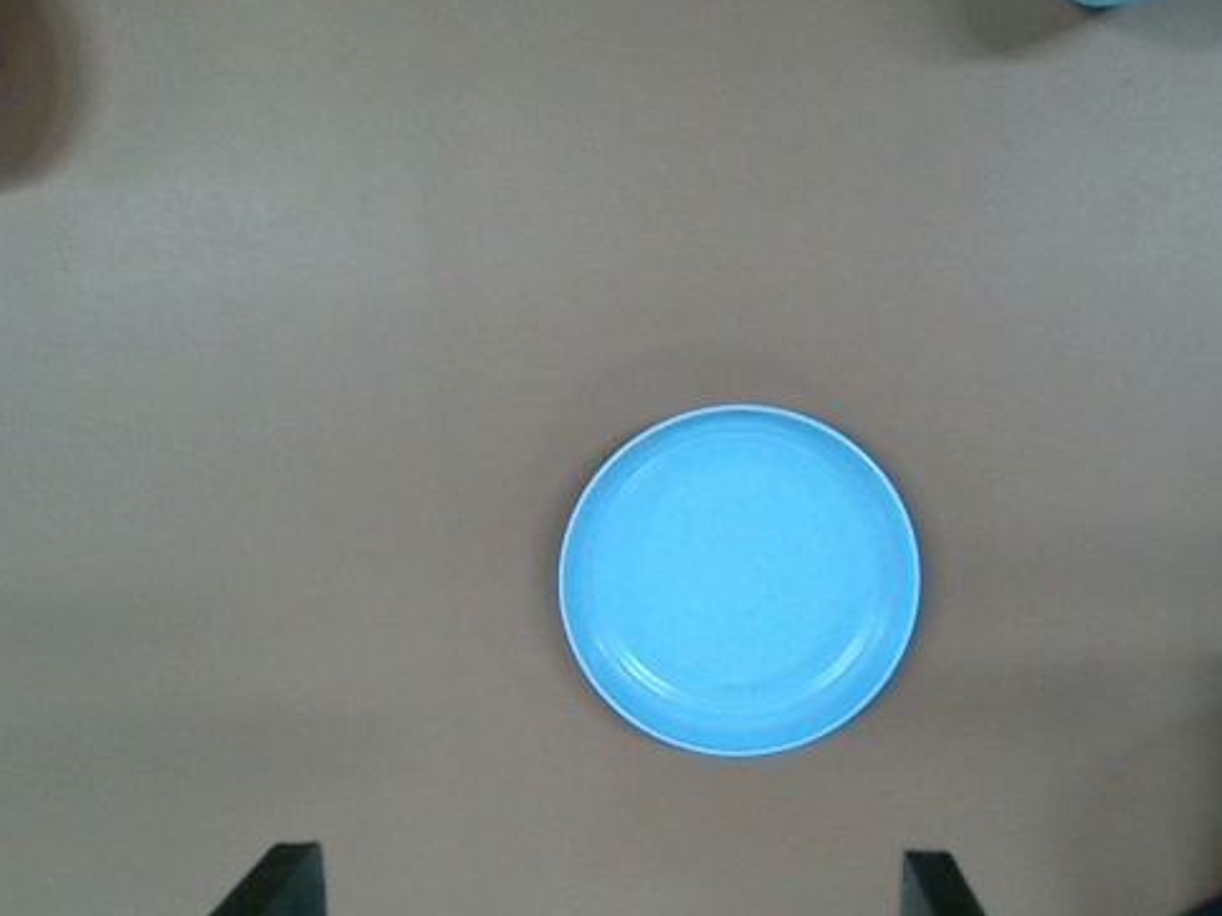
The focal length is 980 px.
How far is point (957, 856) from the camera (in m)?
0.590
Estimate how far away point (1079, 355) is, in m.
0.539
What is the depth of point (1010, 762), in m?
0.580
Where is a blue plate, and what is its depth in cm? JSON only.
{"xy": [740, 583], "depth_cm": 55.7}
